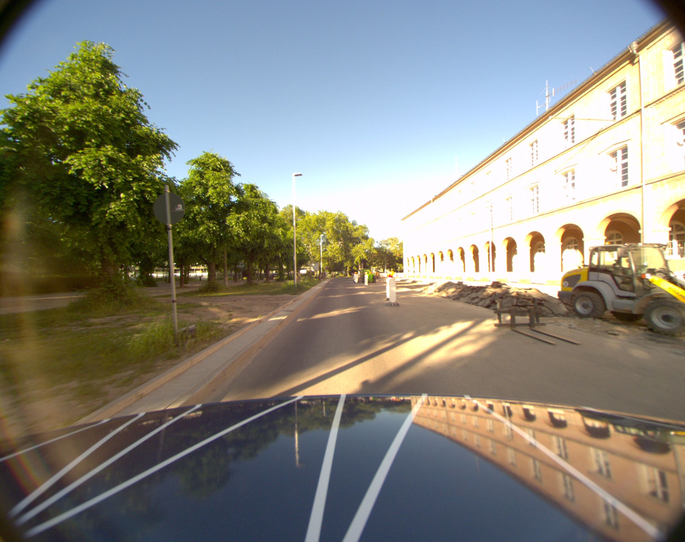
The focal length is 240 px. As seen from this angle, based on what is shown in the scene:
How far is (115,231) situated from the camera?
9.92 meters

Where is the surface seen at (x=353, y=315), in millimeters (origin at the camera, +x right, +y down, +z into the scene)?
(374, 1584, 9121)

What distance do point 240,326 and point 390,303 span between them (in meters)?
6.39

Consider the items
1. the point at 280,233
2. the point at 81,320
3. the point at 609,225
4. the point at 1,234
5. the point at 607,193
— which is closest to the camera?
the point at 81,320

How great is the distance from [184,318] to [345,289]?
1456 cm

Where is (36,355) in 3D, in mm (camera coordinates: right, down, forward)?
(-5721, 1521, 4472)

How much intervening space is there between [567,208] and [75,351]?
2584 centimetres

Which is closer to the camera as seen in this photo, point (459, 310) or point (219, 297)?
point (459, 310)

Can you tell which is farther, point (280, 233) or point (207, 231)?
point (280, 233)

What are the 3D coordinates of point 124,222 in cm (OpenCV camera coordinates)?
(-784, -182, 858)

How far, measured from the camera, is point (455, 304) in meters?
11.6

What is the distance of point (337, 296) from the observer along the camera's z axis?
16.2 m

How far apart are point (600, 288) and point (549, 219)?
50.5 ft

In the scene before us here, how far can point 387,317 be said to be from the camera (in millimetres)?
8436

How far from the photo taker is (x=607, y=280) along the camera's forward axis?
7.26 metres

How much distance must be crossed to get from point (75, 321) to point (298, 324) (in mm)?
6987

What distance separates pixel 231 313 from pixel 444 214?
3601cm

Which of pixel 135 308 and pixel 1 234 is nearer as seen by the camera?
pixel 135 308

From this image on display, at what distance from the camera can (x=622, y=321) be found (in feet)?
25.2

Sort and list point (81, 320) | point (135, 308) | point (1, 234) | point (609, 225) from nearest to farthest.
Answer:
point (81, 320)
point (135, 308)
point (1, 234)
point (609, 225)

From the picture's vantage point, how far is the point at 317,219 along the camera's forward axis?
6318 cm

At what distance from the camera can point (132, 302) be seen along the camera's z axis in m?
9.46

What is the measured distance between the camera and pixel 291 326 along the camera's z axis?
25.1ft
